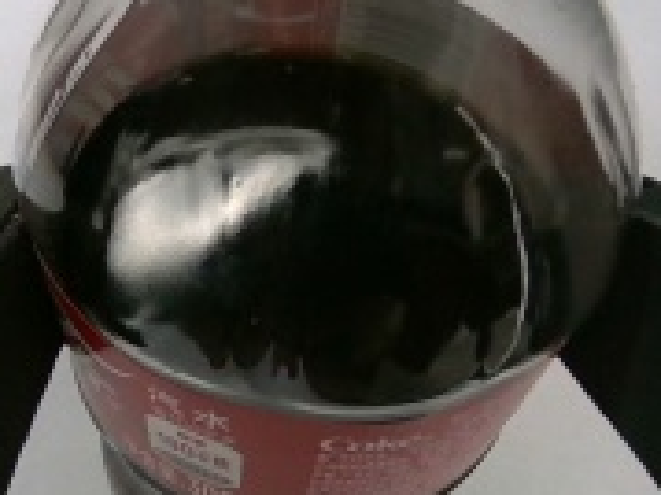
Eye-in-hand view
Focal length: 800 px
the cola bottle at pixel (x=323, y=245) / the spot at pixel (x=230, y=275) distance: 0.9 centimeters
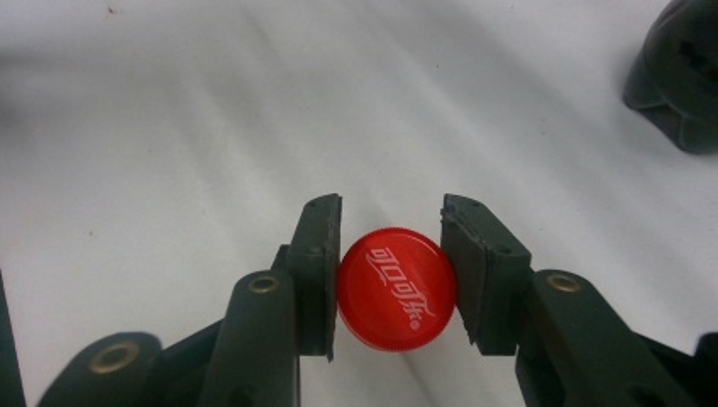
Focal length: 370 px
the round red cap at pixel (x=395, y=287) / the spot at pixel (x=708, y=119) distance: 12.5 centimeters
